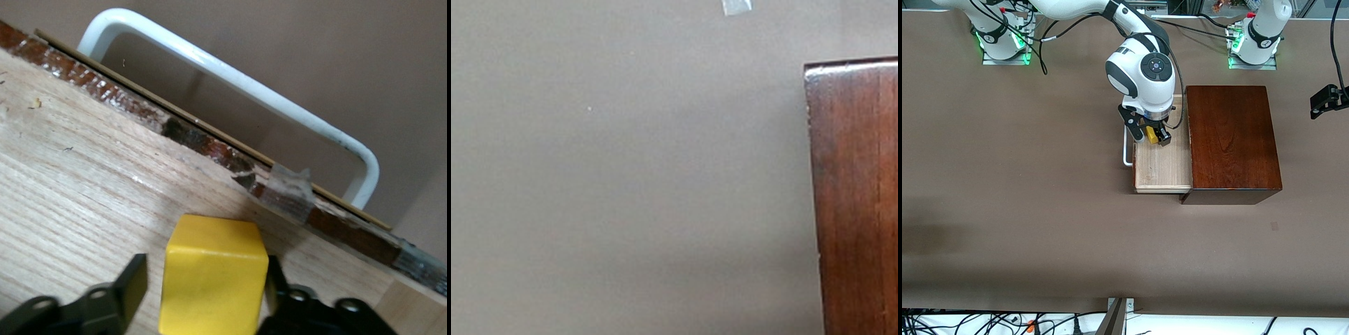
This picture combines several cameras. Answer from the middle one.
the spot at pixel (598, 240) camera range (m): 0.62
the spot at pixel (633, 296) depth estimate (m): 0.62
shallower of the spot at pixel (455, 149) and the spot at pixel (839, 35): spot at pixel (839, 35)
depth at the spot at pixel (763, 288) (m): 0.59
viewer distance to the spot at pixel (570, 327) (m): 0.64
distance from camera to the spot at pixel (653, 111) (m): 0.60
